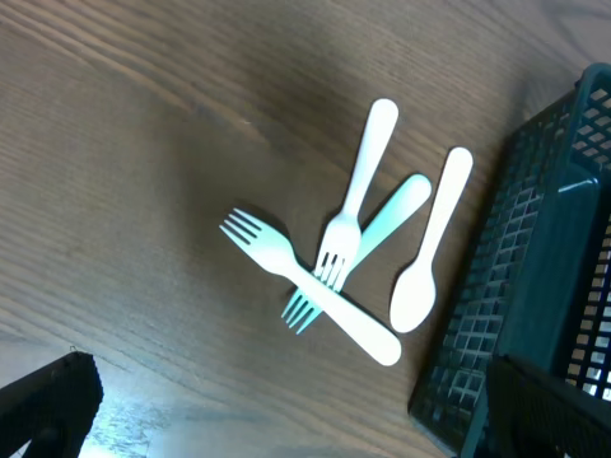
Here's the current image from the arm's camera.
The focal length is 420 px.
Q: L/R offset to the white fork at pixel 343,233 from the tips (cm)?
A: Right 4.0 centimetres
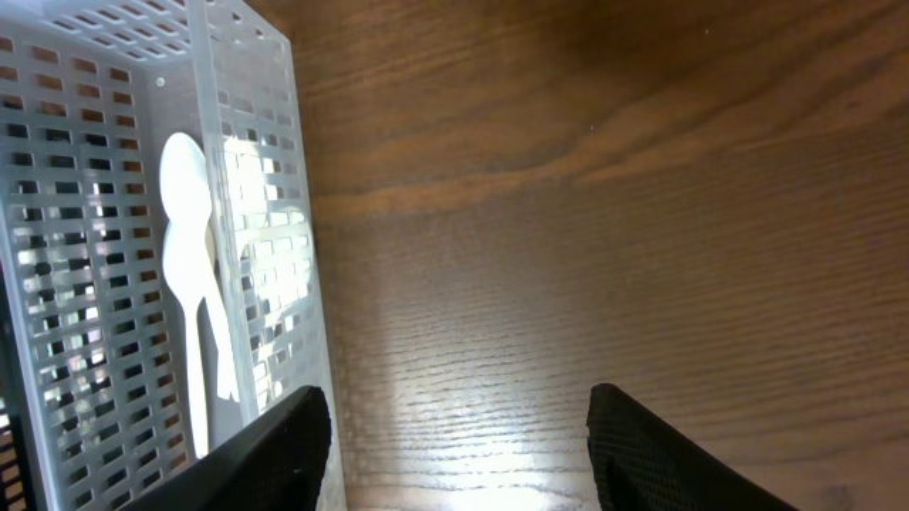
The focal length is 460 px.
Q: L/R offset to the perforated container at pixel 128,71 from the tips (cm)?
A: Left 20.1 centimetres
